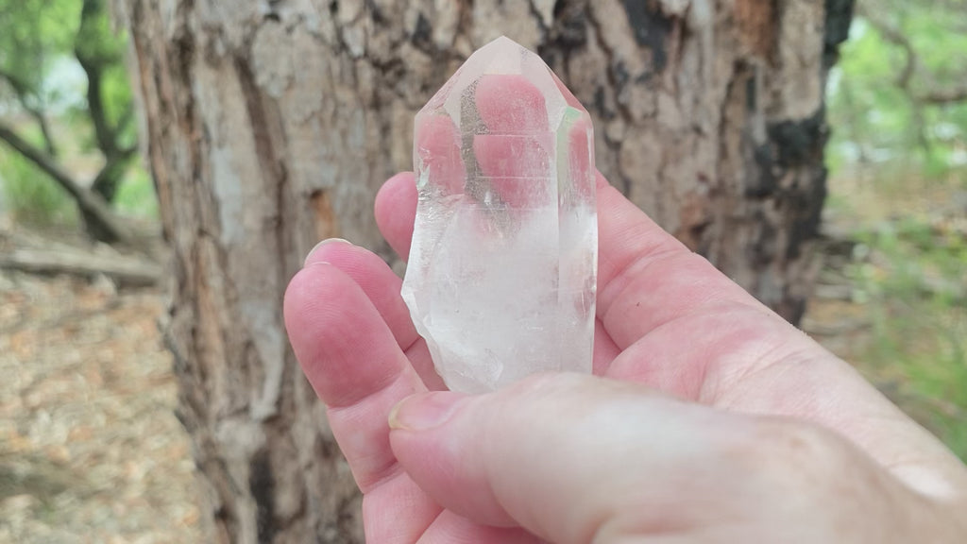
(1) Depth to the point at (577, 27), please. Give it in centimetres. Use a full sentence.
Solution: The depth of the point at (577, 27) is 23.8 cm.
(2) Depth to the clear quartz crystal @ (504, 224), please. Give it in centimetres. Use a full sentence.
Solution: The depth of the clear quartz crystal @ (504, 224) is 20.8 cm.
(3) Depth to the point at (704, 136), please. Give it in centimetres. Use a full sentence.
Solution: The depth of the point at (704, 136) is 25.6 cm.
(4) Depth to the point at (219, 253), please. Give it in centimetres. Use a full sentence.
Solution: The depth of the point at (219, 253) is 24.8 cm.
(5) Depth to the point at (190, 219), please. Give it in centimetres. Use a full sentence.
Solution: The depth of the point at (190, 219) is 25.1 cm.
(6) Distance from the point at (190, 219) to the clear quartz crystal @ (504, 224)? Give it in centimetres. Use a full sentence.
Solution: The distance separating the clear quartz crystal @ (504, 224) and the point at (190, 219) is roughly 9.0 cm.
